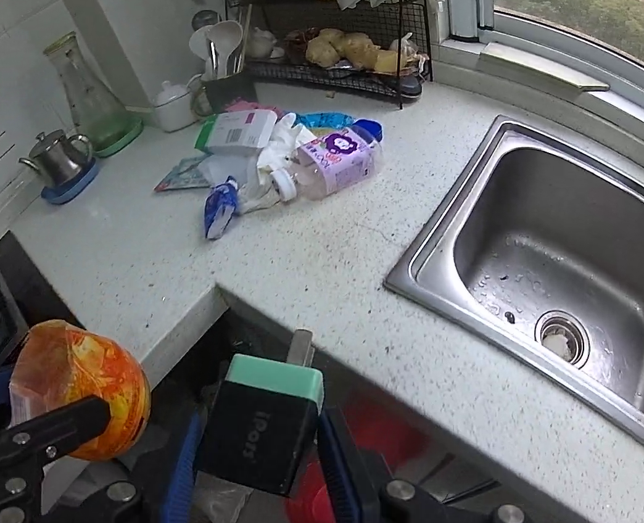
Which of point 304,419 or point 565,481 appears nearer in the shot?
point 304,419

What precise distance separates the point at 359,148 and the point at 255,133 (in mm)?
127

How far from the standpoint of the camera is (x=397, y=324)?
1.072 ft

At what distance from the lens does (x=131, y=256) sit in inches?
17.20

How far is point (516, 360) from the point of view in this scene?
0.947 feet

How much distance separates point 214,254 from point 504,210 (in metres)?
0.450

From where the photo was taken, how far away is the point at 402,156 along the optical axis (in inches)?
19.28

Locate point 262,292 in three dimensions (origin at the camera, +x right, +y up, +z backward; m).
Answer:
(-0.059, -0.031, -0.369)

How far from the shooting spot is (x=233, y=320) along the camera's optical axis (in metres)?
0.444

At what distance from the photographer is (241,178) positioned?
46.1 cm

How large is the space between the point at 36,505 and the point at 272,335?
1.064ft

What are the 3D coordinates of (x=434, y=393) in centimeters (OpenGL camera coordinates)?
(9.3, -10.2, -28.0)

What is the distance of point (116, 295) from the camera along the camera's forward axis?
0.396 metres

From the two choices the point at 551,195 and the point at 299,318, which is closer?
the point at 299,318

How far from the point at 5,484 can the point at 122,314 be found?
0.342 m

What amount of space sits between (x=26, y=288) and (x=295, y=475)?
1.758ft

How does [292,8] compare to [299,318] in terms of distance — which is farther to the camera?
[292,8]

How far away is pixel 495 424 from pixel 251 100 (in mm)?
601

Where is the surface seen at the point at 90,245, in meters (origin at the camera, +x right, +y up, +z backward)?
(-0.327, 0.033, -0.467)

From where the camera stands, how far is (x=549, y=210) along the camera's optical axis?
1.775ft

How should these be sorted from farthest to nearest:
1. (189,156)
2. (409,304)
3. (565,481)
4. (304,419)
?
1. (189,156)
2. (409,304)
3. (565,481)
4. (304,419)

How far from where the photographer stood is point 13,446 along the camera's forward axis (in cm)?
7.8

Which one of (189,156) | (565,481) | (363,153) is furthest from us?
(189,156)
